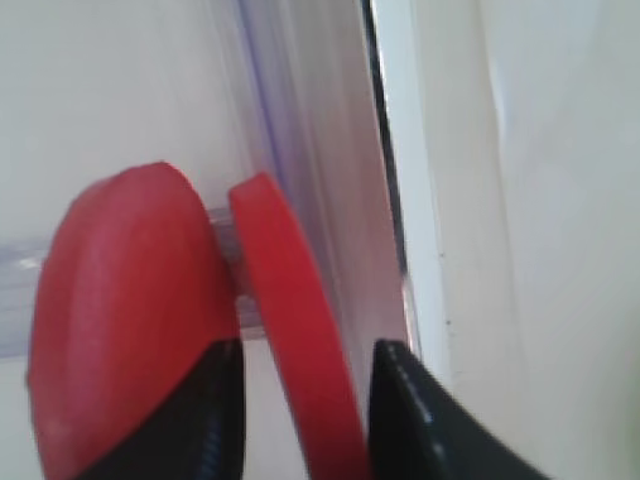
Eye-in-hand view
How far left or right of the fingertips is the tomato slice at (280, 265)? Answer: Left 0.2 inches
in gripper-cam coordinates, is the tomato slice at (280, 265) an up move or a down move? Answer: Up
